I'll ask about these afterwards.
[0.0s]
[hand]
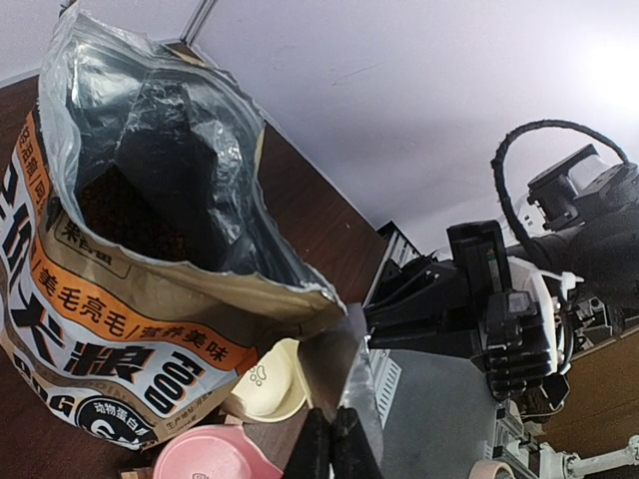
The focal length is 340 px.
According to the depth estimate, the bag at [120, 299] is 0.118m from the camera.
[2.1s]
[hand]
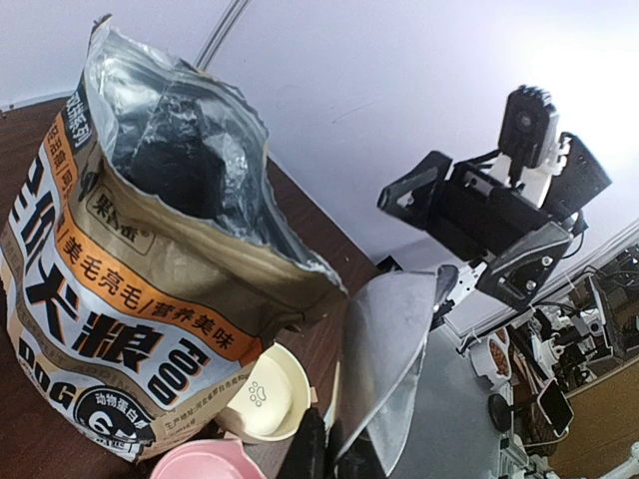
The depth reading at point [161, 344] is 0.159m.
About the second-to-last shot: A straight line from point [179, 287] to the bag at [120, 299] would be 0.027m long.
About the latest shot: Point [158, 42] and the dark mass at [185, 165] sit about 0.598m from each other.
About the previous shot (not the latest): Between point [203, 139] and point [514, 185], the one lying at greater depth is point [514, 185].
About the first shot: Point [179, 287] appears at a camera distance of 0.122m.
